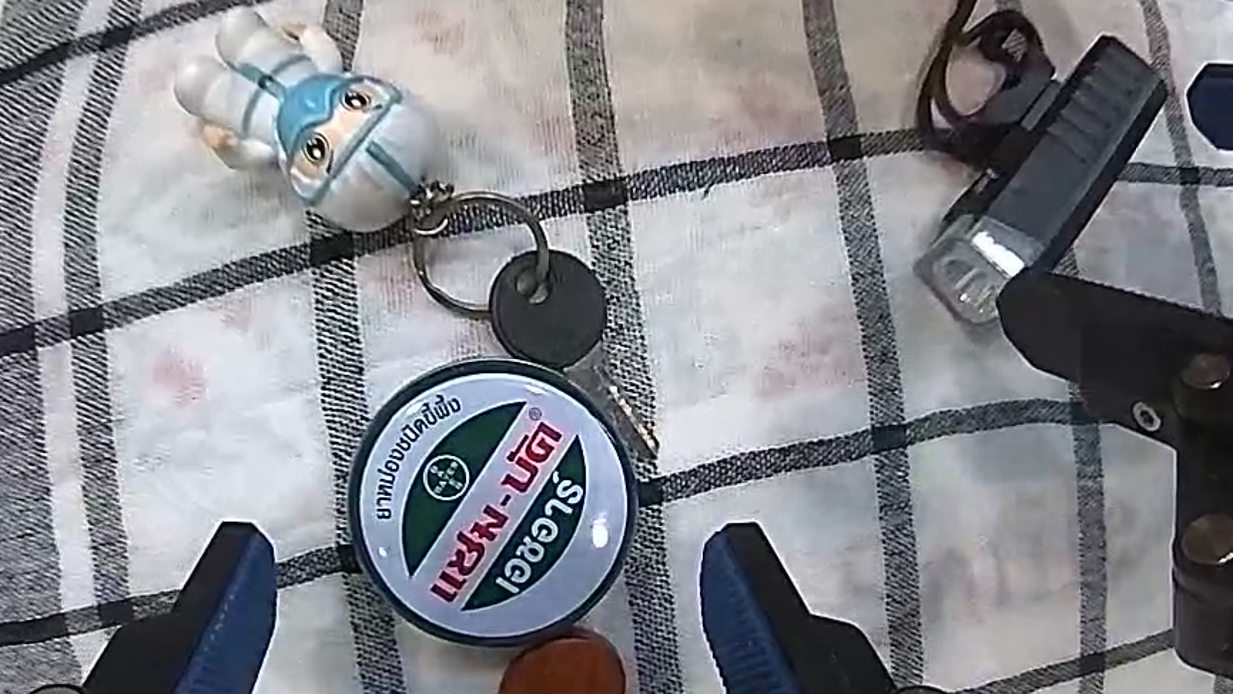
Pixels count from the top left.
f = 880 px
* **grip width for the round green-rimmed white tin at (492,492):** 4.7 centimetres
